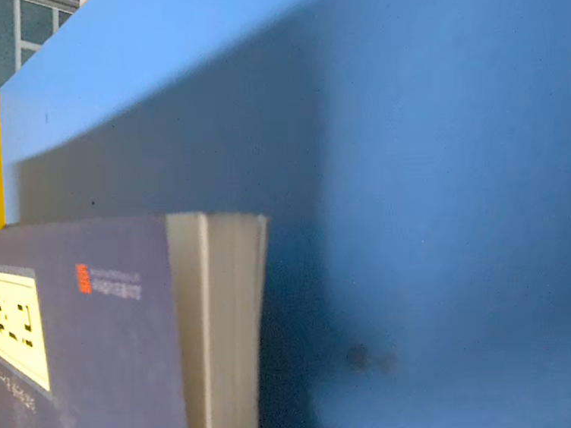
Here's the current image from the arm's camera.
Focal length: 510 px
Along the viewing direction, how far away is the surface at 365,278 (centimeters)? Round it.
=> Its depth is about 9 cm.
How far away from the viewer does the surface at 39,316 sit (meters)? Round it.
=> The camera is 0.13 m from the surface at 39,316.
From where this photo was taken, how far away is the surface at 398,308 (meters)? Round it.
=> About 0.09 m from the camera.
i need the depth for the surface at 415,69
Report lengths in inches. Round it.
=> 3 in from the camera.
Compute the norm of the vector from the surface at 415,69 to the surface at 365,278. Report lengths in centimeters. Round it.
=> Best guess: 3 cm.
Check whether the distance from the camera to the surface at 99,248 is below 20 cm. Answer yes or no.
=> yes
